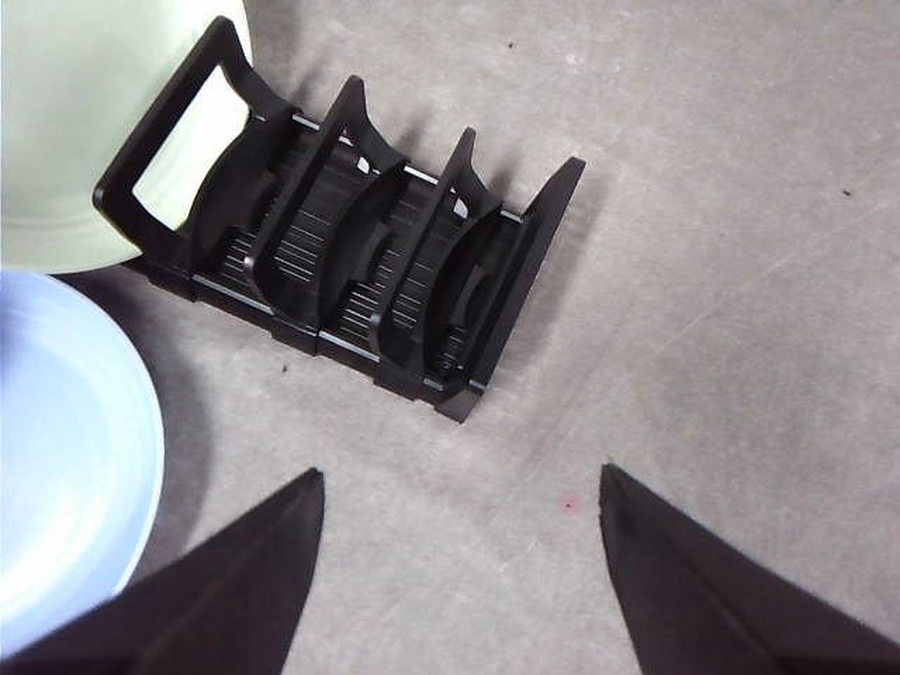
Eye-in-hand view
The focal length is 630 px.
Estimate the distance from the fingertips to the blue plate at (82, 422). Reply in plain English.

Straight-line range from the fingertips to the blue plate at (82, 422): 25.5 cm.

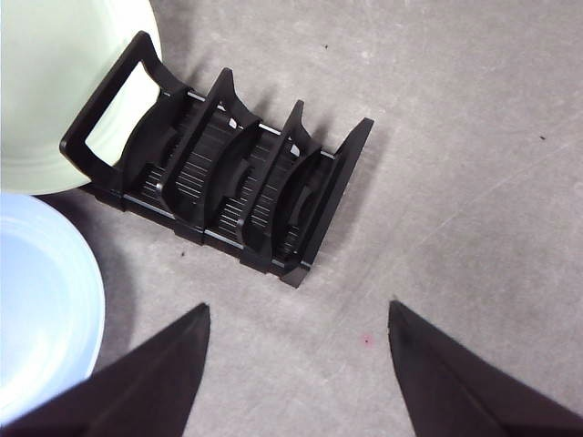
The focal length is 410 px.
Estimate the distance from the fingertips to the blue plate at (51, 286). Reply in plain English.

Straight-line range from the fingertips to the blue plate at (51, 286): 25.8 cm.

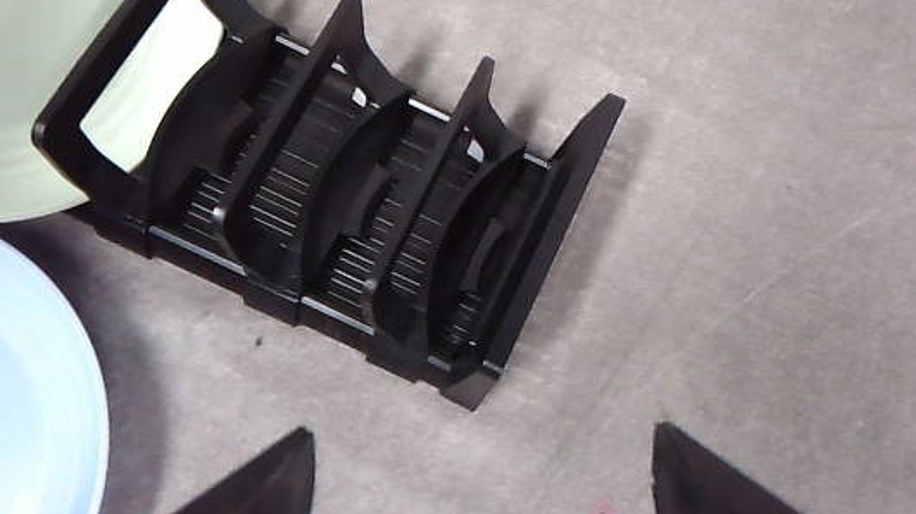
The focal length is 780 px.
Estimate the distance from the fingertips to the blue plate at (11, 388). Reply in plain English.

Straight-line range from the fingertips to the blue plate at (11, 388): 25.9 cm.

